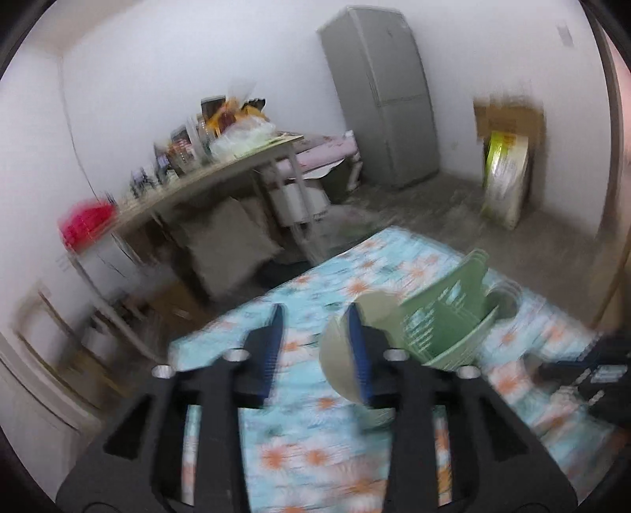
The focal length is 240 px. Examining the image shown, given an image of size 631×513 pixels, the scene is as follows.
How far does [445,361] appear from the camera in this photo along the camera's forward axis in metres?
0.153

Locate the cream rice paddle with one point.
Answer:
(339, 355)

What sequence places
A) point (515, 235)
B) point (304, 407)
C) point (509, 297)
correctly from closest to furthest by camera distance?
point (509, 297), point (304, 407), point (515, 235)

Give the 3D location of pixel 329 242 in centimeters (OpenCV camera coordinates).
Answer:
(7.1, -5.7, 145.3)

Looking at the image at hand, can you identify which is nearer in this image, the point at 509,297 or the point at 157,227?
the point at 509,297

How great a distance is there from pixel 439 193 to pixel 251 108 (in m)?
1.599

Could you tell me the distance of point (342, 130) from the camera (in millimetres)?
2152

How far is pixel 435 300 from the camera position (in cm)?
22.1

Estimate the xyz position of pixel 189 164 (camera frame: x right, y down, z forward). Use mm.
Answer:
(-591, -404, 962)

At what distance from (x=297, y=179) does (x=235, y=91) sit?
1.198 meters

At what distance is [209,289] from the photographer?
1.292m

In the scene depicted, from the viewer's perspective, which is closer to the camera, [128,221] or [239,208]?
[128,221]

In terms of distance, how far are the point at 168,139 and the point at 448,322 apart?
7.286ft

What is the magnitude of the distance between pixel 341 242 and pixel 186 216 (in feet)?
3.857

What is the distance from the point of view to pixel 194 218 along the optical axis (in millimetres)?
1505

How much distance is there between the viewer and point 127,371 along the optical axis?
0.964 metres

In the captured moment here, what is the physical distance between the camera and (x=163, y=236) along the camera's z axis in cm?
166.9

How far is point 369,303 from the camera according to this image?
0.169 metres
